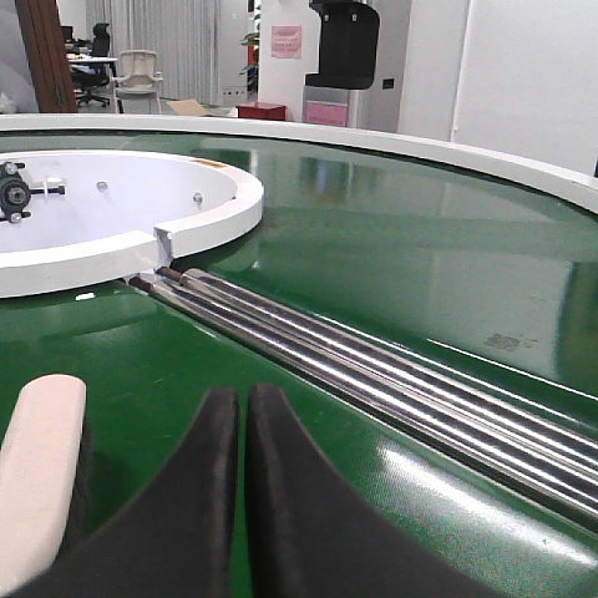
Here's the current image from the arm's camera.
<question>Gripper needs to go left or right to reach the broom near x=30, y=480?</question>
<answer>left</answer>
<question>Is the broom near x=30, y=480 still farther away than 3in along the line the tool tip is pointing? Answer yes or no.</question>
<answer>yes</answer>
